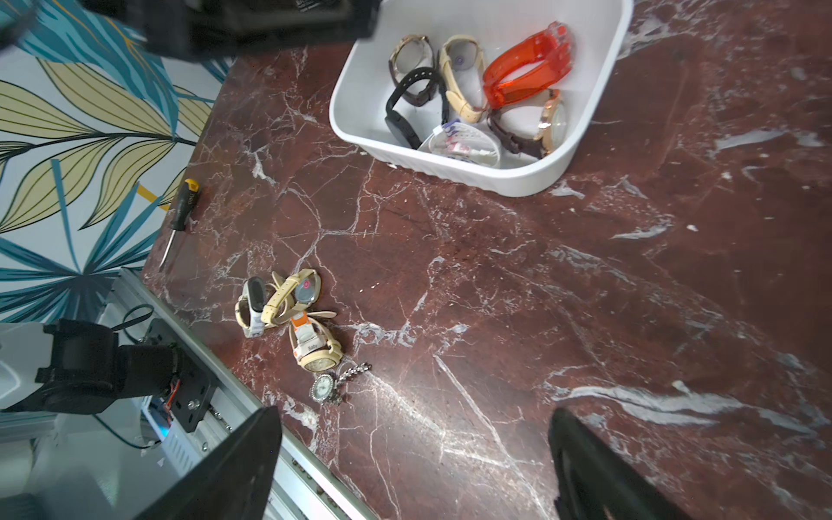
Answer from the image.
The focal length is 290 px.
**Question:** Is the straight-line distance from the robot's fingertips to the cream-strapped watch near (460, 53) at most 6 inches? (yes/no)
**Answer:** No.

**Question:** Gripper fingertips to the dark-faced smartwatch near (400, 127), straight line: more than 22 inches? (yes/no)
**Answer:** No.

